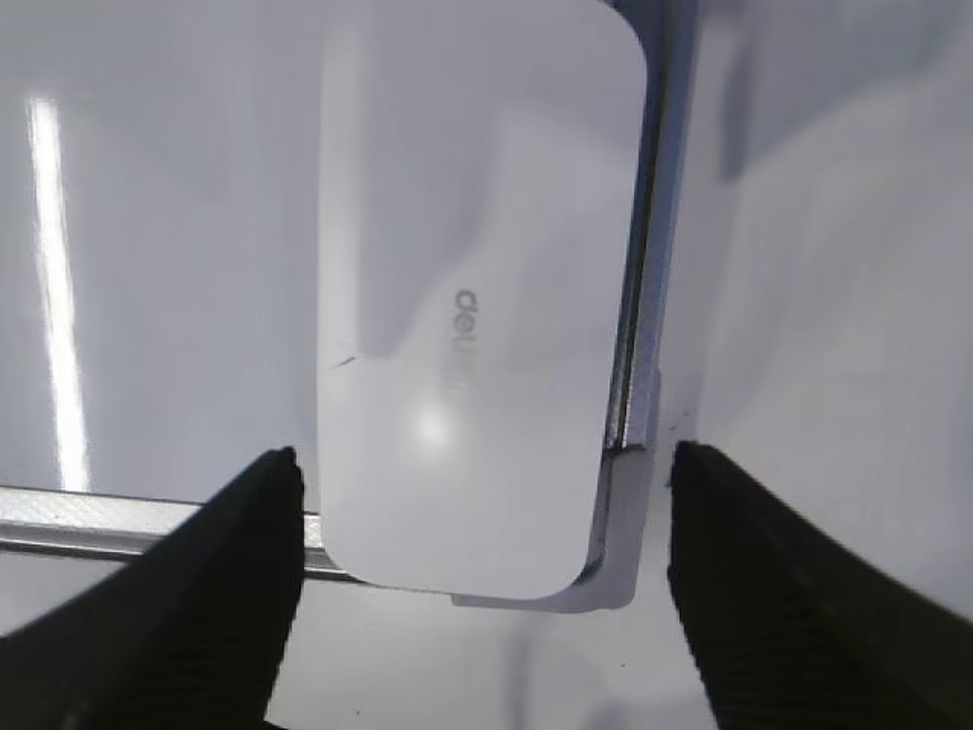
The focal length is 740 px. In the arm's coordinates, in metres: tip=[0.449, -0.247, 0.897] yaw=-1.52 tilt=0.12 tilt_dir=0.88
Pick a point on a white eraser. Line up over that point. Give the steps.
White eraser: pixel (473, 291)
Where the gripper would land: (495, 399)
Error right in the image ~ -0.005 m
Error up in the image ~ 0.023 m
Image right, in the arm's axes = (cos(yaw), sin(yaw)) = (cos(-1.52), sin(-1.52)) = (0.051, -0.999)
Image up, in the arm's axes = (-sin(yaw), cos(yaw)) = (0.999, 0.051)
Move = error right * image right + error up * image up = -0.005 * (0.051, -0.999) + 0.023 * (0.999, 0.051) = (0.023, 0.006) m
Goal = tip + move = (0.449, -0.247) + (0.023, 0.006) = (0.472, -0.241) m
Length of the move = sqrt(0.023**2 + 0.006**2) = 0.024 m
Lined up before the move (within 0.02 m)? 0.024 >= 0.02, so no
